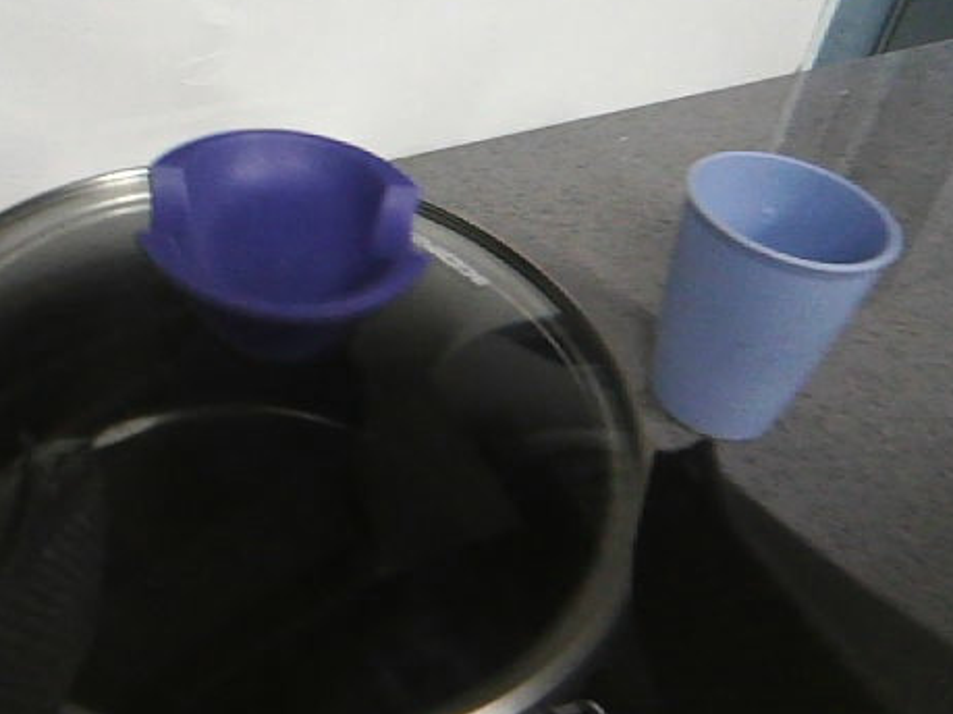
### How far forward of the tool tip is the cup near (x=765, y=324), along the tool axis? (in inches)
10.0 inches

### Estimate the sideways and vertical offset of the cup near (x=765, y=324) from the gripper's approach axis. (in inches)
5.9 inches to the right, then 3.9 inches down

